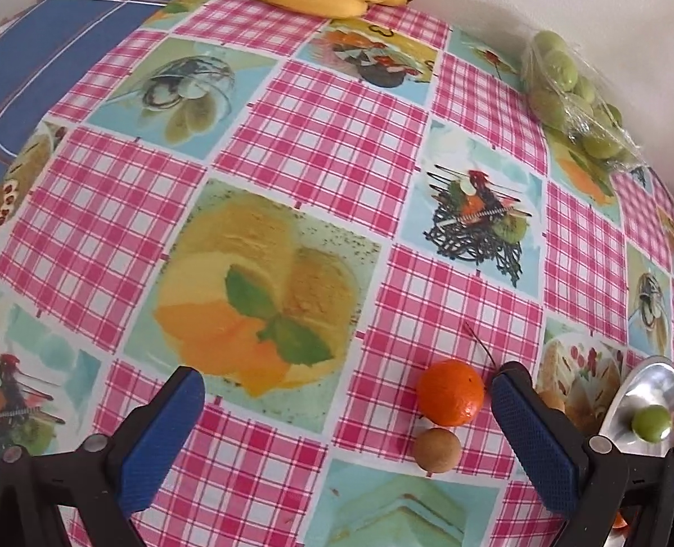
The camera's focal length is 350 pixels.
> Distance of the spot at pixel (248, 151) relative to the spot at pixel (187, 260) in millimeters?
Roughly 81 millimetres.
> Less than 390 millimetres between the lens and the spot at pixel (406, 205)? True or false?
True
> Is the gap between the camera and the spot at pixel (476, 139) smaller than 200 millimetres? True or false?
False
> Give me the range from the camera to the spot at pixel (287, 45). Answer in millimeters.
Somewhere near 250 millimetres.
> Which is at a greater distance from the camera, the spot at pixel (584, 210) or the spot at pixel (187, 260)?
The spot at pixel (584, 210), by depth.
> Next, the distance between the spot at pixel (476, 139) and the spot at pixel (406, 205). Answer in millimeters.
Around 104 millimetres, point to point.
